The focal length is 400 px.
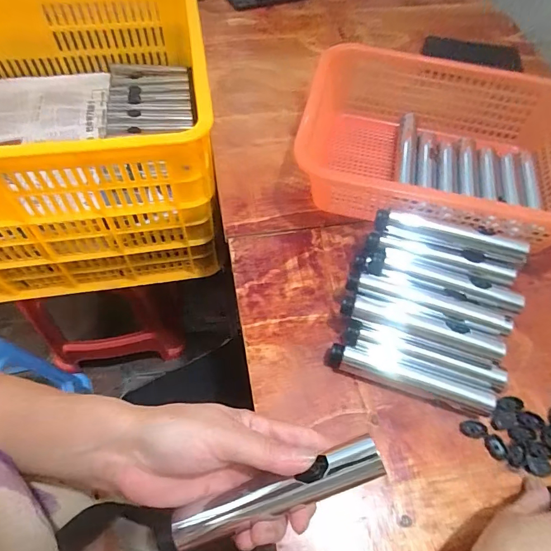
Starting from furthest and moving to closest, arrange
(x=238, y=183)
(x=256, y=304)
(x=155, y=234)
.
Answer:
1. (x=155, y=234)
2. (x=238, y=183)
3. (x=256, y=304)

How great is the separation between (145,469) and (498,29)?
88.2cm

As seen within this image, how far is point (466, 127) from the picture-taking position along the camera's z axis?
22.40 inches

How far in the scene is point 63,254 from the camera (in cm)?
60.0

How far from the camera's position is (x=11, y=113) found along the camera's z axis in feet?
2.291

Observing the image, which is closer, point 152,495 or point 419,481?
point 152,495

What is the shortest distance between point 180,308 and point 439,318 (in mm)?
869

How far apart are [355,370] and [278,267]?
0.144 m

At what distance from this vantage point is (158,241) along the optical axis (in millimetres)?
624

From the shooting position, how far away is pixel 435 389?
37.6cm

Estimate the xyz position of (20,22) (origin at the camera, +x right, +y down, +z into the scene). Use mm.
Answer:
(-415, -413, 654)

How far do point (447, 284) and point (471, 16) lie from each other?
597 millimetres

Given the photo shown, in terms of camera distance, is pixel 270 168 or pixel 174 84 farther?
pixel 174 84

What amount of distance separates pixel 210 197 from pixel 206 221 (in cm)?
4.4

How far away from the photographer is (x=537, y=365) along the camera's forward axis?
404 mm

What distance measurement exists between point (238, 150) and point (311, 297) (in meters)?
0.245

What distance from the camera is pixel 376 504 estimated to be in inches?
13.02

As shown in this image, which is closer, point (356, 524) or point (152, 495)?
point (152, 495)

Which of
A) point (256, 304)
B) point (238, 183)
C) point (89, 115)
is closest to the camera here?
point (256, 304)

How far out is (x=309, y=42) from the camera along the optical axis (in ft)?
2.276

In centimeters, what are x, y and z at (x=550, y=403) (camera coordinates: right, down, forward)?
(26.2, 12.2, 38.3)

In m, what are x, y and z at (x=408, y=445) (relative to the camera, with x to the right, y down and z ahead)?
(0.118, 0.151, 0.357)

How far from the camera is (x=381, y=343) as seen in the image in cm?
38.9
